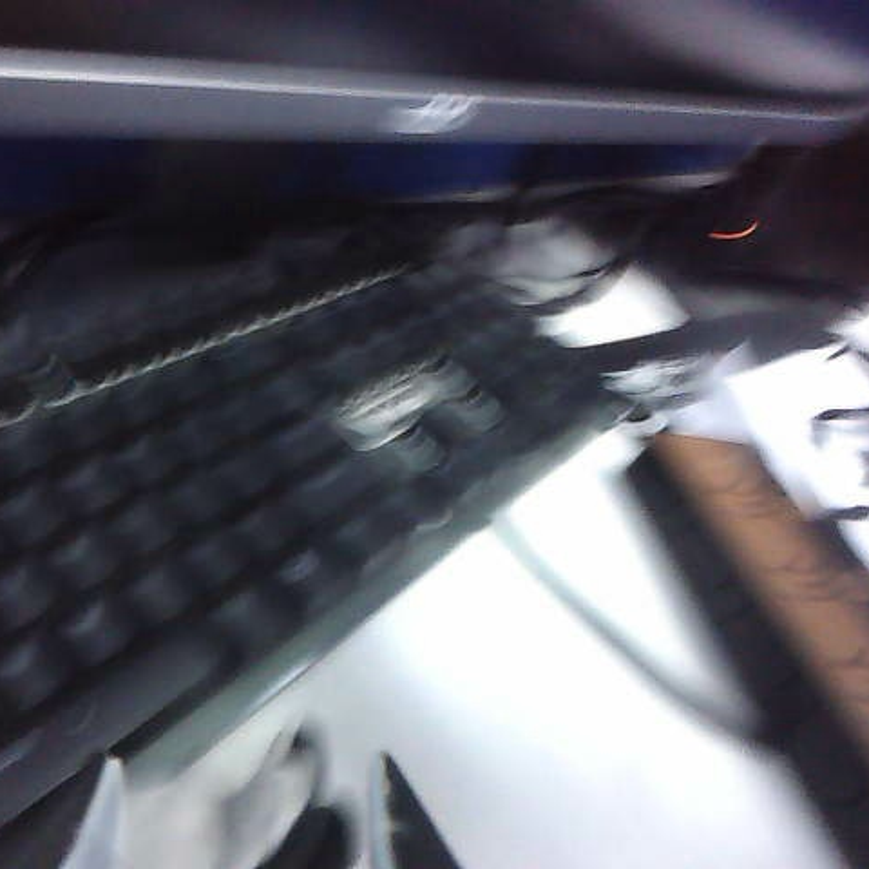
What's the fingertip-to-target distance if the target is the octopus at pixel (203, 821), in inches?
5.5
